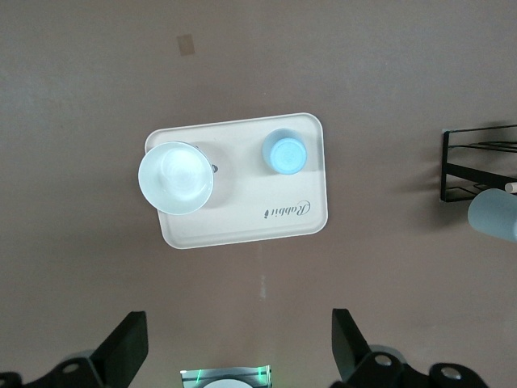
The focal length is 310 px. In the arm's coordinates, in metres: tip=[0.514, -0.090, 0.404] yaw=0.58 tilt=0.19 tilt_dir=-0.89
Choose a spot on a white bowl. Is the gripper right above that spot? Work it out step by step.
White bowl: at (174, 171)
Spot straight below the gripper: (250, 168)
Error right in the picture ≈ -0.129 m
Error up in the picture ≈ 0.002 m
Picture right, in the arm's axes = (cos(yaw), sin(yaw)) = (cos(0.58), sin(0.58)) = (0.836, 0.548)
Picture up, in the arm's axes = (-sin(yaw), cos(yaw)) = (-0.548, 0.836)
Move = error right · picture right + error up · picture up = -0.129 · (0.836, 0.548) + 0.002 · (-0.548, 0.836) = (-0.109, -0.069) m
Target = tip + move = (0.514, -0.090) + (-0.109, -0.069) = (0.405, -0.159) m
Length of the move = √((-0.109)² + (-0.069)²) = 0.129 m
Lined up (within 0.02 m)? 0.129 ≥ 0.02, so no
